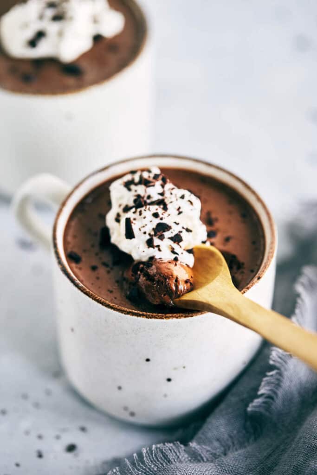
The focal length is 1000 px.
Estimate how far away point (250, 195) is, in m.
0.394
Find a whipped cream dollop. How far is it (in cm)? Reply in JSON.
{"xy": [154, 218], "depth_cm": 36.6}
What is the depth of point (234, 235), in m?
0.385
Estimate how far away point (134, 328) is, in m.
0.351
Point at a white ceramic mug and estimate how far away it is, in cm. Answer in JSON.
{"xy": [141, 339], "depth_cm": 35.4}
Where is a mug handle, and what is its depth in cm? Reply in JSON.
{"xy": [41, 194], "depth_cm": 40.1}
